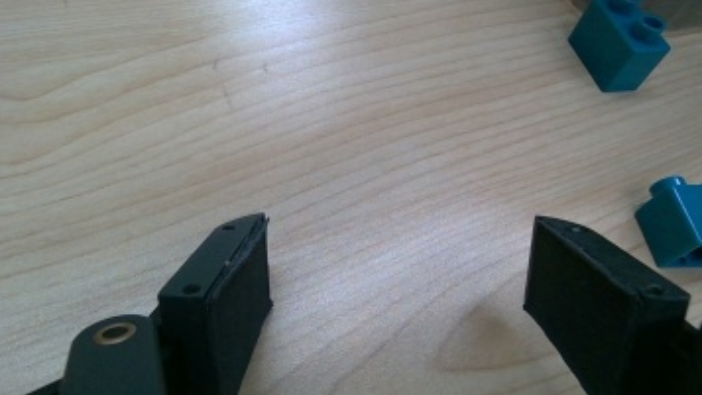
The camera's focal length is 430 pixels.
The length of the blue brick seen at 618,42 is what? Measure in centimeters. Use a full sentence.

In real life, the blue brick seen at 618,42 is about 3.4cm long.

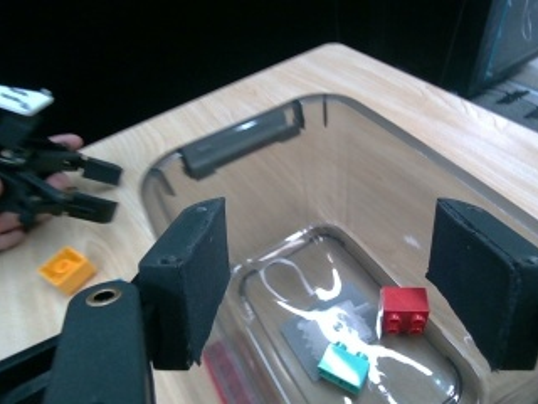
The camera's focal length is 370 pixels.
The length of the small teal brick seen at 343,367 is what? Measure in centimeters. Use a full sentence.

In real life, the small teal brick seen at 343,367 is about 3.1cm long.

